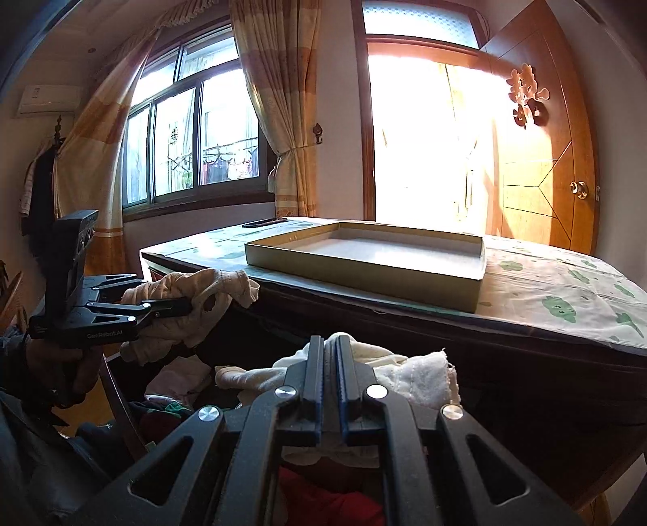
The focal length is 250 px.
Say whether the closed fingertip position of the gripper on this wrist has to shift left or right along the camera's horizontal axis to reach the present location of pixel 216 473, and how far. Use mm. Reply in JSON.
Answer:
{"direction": "left", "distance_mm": 31}

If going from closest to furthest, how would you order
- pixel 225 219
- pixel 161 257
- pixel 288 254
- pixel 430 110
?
pixel 288 254 → pixel 161 257 → pixel 225 219 → pixel 430 110

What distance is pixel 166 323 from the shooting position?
19.8 cm

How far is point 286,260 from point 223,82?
177.9 cm

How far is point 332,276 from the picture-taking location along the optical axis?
0.863 feet

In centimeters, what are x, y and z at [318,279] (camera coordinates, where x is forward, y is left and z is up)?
(27.6, 0.9, -0.1)

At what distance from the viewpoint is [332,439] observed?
3.82 inches

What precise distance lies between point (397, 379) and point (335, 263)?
6.51 inches

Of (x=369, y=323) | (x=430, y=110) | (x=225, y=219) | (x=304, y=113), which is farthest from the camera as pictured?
(x=430, y=110)

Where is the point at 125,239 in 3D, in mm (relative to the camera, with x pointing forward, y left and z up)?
(1655, 1790, 348)

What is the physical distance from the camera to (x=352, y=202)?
1.336m

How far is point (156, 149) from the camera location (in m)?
1.478

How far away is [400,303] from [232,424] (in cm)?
17.4

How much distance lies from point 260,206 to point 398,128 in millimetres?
2113

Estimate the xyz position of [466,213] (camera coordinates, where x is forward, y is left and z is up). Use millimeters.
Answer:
(2597, -1698, 797)

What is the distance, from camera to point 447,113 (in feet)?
7.319

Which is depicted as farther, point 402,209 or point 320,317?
point 402,209

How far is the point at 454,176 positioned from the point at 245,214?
8.053 feet

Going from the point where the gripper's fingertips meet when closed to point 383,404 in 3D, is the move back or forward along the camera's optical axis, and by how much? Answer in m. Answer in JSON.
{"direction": "back", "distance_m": 0.061}

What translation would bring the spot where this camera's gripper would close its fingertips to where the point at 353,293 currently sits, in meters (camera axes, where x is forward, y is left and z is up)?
(0.107, -0.025, 0.023)

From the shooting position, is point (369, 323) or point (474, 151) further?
point (474, 151)

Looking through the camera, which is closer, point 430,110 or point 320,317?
point 320,317

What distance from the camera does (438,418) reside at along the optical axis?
62mm

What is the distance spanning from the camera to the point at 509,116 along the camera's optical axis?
80.2 centimetres

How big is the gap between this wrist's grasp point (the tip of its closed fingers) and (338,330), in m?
0.103

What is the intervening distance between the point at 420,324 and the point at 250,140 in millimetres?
1593

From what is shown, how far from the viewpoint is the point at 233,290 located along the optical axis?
23.6cm
